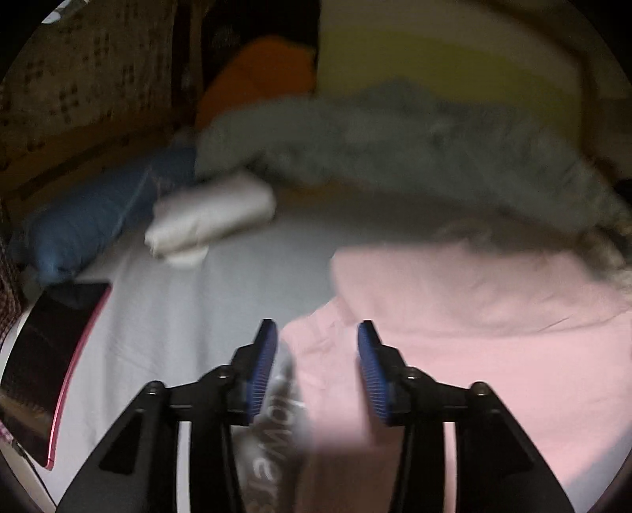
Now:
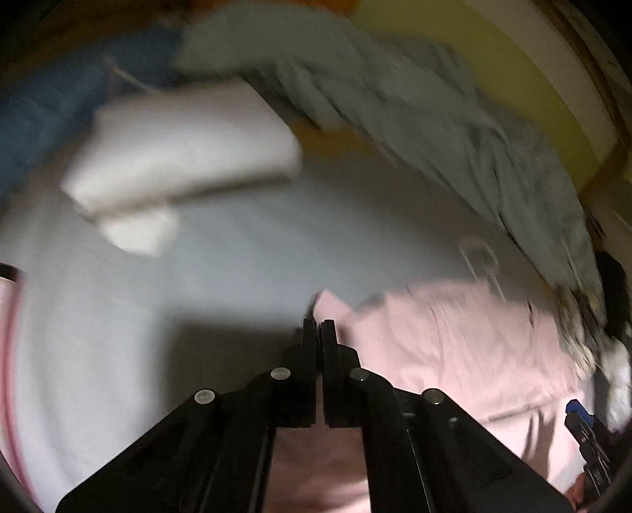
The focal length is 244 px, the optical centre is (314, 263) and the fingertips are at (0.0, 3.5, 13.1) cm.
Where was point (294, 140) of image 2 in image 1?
[271, 192]
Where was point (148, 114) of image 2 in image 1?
[184, 200]
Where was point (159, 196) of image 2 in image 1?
[196, 240]
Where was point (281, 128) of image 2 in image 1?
[262, 188]
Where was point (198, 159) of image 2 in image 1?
[214, 215]
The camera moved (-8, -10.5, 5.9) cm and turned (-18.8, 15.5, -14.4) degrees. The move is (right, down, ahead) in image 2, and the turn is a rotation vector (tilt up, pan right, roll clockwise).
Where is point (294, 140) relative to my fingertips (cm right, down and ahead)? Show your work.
Match in image 1: (271, 192)
Lens distortion: small
Without the rotation = (271, 192) rotated by (18.8, -15.5, 14.4) degrees = (219, 59)
Disparity in y = 59 − 140 = -81 px
Pixels from centre = 59 − 263 = -204 px
Depth = (focal length × move down − pixels from centre × move ahead) / disparity = (244 × (-10.5) − (-204) × 5.9) / (-81) = (-2562 − (-1203.6)) / (-81) = -1358.4 / (-81) = 16.8 cm
Right of the camera ≈ -1.6 cm
Down from the camera ≈ -9.3 cm
From the fingertips = (right, down, depth) − fingertips = (-1.6, -9.3, 16.8) − (0.0, 3.5, 13.1) = (-1.6, -12.8, 3.7) cm
Would closing now pinch that exact spot? no
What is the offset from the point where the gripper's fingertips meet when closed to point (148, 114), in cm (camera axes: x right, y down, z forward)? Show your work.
Match in image 1: (184, 200)
Lens distortion: too large to triangulate
Depth by eye ≈ 14.1 cm
Right of the camera ≈ -14.2 cm
Down from the camera ≈ -12.7 cm
From the fingertips = (right, down, depth) − fingertips = (-14.2, -12.7, 14.1) − (0.0, 3.5, 13.1) = (-14.2, -16.2, 1.0) cm
Would closing now pinch that exact spot? no
